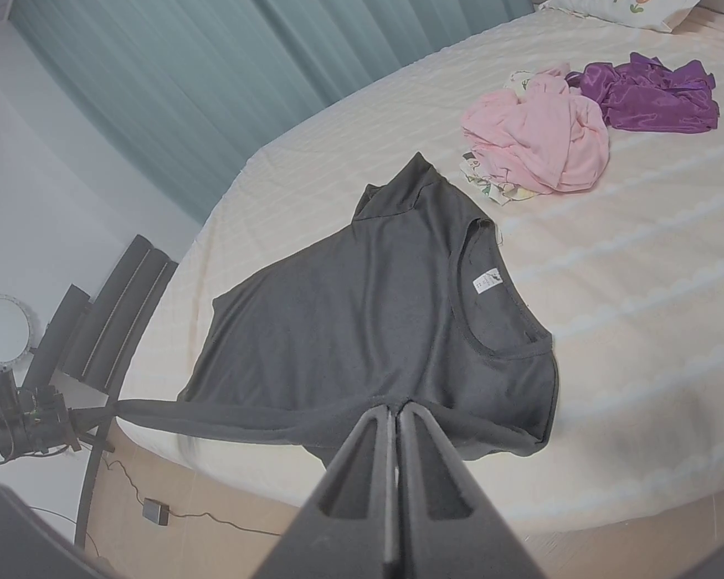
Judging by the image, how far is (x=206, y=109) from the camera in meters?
1.567

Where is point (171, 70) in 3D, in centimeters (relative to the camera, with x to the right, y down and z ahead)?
(-125.1, -133.7, 131.9)

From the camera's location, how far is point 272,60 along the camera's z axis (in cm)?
128.7

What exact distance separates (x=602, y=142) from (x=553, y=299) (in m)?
0.238

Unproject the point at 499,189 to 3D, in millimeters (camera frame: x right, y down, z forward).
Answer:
(185, -133, 343)

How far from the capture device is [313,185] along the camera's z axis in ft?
2.389

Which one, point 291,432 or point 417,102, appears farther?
point 417,102

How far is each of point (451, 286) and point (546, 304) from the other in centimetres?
10.9

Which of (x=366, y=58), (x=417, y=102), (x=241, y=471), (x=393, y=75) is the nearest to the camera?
(x=241, y=471)

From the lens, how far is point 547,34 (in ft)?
1.775

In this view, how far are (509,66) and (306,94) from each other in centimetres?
127.9

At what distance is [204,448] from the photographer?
0.419 m

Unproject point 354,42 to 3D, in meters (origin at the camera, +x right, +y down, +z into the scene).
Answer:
(-0.064, -1.267, 1.167)

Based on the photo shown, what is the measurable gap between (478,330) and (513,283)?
67 millimetres

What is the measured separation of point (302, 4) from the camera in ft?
3.346

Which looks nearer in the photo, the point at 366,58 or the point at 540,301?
the point at 540,301

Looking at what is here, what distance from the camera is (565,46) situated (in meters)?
0.461

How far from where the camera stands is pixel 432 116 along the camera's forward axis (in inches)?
23.62

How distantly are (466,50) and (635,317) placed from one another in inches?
41.79

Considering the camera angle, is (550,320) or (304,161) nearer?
(550,320)

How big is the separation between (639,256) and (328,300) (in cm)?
40.7

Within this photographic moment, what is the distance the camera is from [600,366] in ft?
0.650

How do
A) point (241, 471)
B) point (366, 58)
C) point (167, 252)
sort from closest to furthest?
point (241, 471), point (366, 58), point (167, 252)
